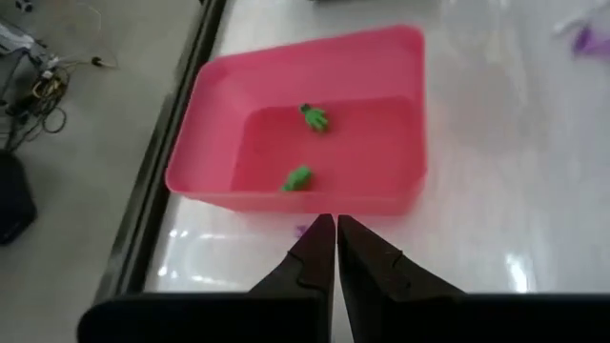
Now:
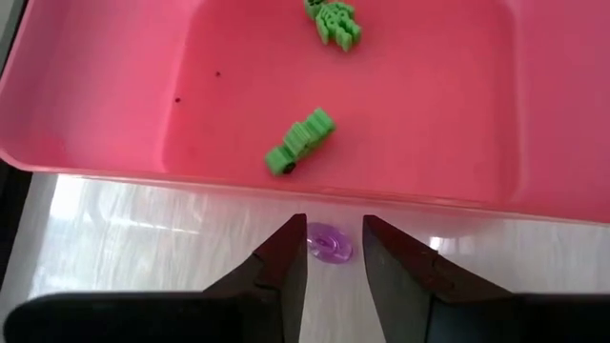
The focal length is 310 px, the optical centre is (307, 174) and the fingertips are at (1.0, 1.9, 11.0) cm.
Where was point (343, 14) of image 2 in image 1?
[317, 114]
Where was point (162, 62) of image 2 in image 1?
[230, 146]
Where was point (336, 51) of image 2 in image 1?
[317, 133]
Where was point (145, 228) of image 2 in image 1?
[216, 238]
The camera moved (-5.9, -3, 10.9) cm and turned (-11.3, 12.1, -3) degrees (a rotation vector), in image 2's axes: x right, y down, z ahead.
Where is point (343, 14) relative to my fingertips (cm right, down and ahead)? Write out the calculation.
Same point in image 1: (317, 114)
Lens distortion: small
Corrected for the turn = (317, 114) rotated by (11.3, -12.1, 3) degrees = (254, 44)
Shift in x = 254 - 343 = -89 px
Pixels from centre = 254 - 307 = -53 px
Depth = (focal length * move right - pixels from centre * move ahead) / shift = (310 * (-5.9) - (-53) * 10.9) / (-89) = (-1829 - (-577.7)) / (-89) = -1251.3 / (-89) = 14.1 cm
Right of the camera = (x - centre x) * depth / focal length = (343 - 307) * 14.1 / 310 = 1.6 cm
Down from the camera = (y - centre y) * depth / focal length = (14 - 174) * 14.1 / 310 = -7.3 cm
Offset = (right, down, depth) - fingertips = (1.6, -7.3, 14.1) - (1.0, 1.9, 11.0) = (0.6, -9.2, 3.1) cm
Between the fingers? no
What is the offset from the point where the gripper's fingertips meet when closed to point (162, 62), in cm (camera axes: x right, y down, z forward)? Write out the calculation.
Same point in image 1: (230, 146)
Lens distortion: small, but the shift is too small to rely on once the turn is undone
Depth by eye ~ 14.9 cm
Right of the camera = (x - centre x) * depth / focal length = (162 - 307) * 14.9 / 310 = -7.0 cm
Down from the camera = (y - centre y) * depth / focal length = (62 - 174) * 14.9 / 310 = -5.4 cm
Offset = (right, down, depth) - fingertips = (-7.0, -5.4, 14.9) - (1.0, 1.9, 11.0) = (-8.0, -7.3, 3.9) cm
Between the fingers? no
